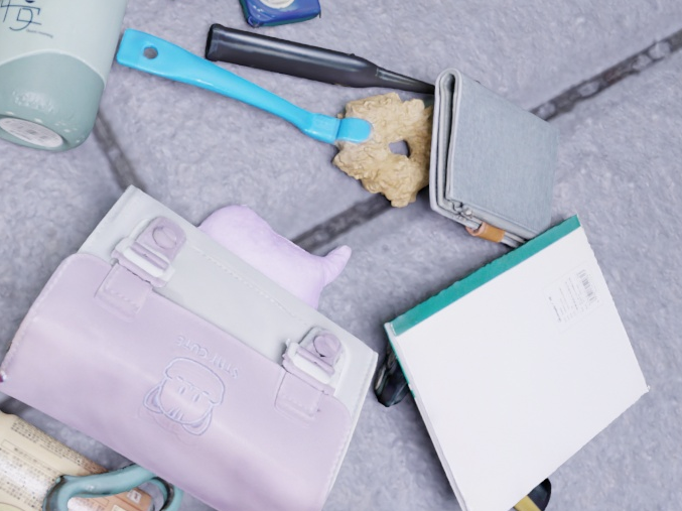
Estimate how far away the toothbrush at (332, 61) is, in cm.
67.9
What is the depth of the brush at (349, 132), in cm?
64.8
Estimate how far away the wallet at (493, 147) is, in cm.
66.9
